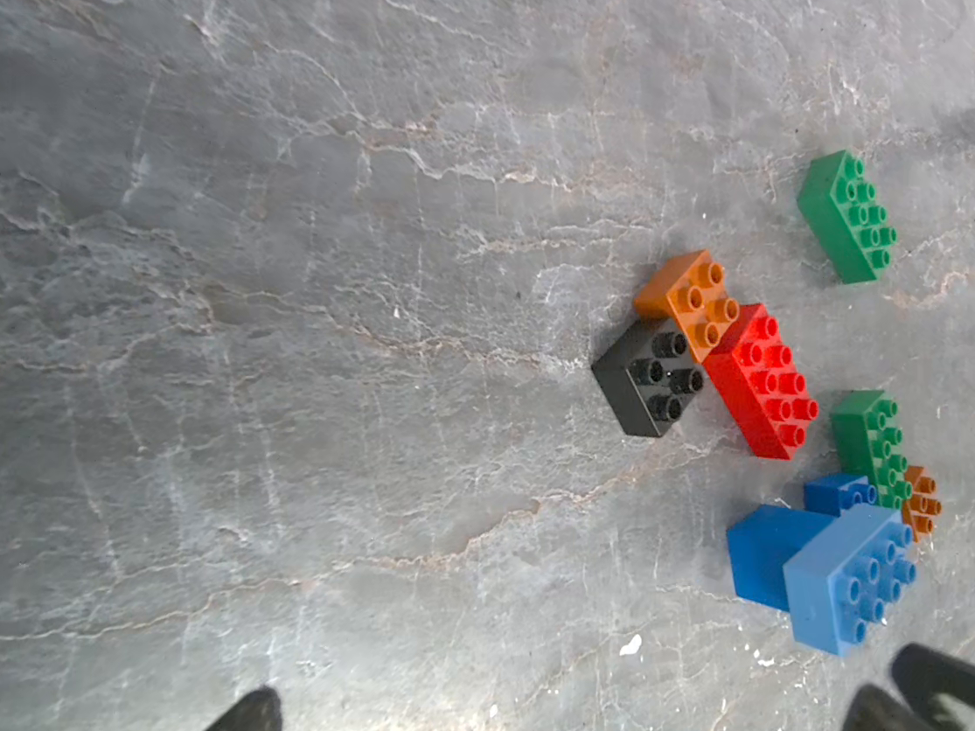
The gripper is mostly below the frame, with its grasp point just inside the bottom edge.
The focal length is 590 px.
How far must the arm move sideways so the gripper is aligned with the orange brick seen at (683, 293)? Measure in centimeters. A rough figure will do.
5 cm right

Along the approach vector, what's the offset from the TCP to the orange brick seen at (683, 293)? Measure in centimeters. A rough figure will do.
15 cm

Should the gripper go up or down in the onboard camera view so it's aimed squarely at the orange brick seen at (683, 293)?
up

